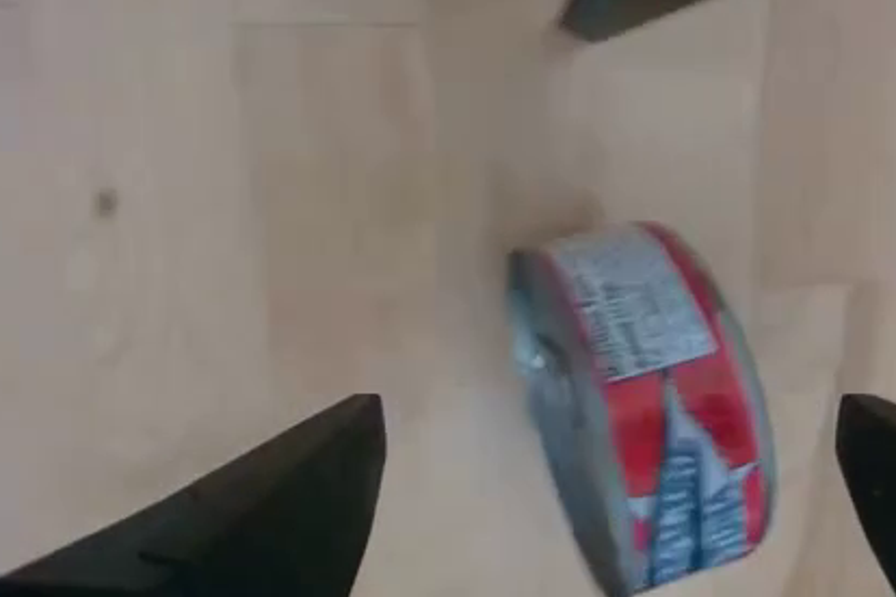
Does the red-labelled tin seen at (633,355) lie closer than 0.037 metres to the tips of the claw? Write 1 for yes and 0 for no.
1
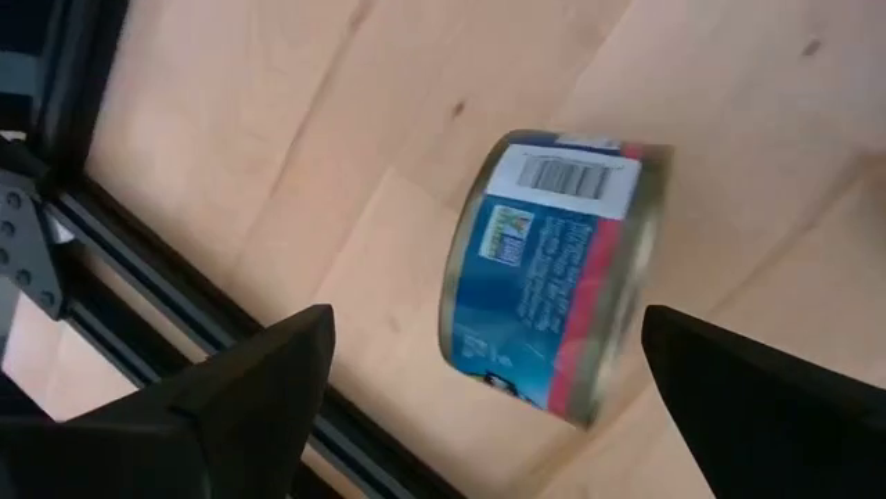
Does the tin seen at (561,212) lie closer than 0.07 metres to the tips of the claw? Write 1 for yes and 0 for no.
1
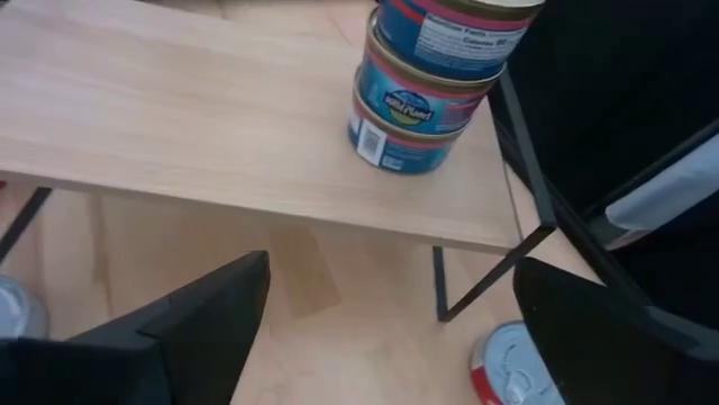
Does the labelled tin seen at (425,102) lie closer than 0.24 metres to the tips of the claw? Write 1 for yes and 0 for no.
1
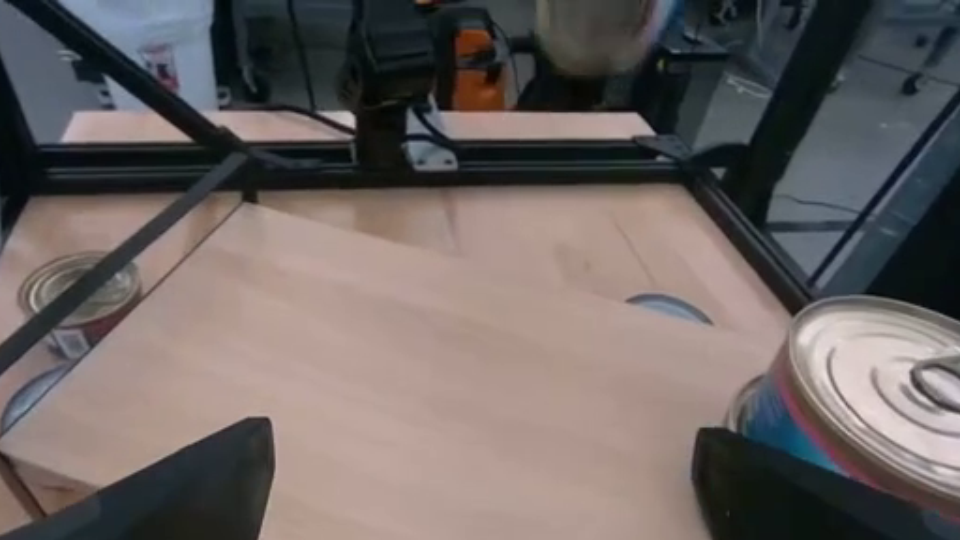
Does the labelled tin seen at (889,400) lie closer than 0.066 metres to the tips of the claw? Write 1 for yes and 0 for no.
0
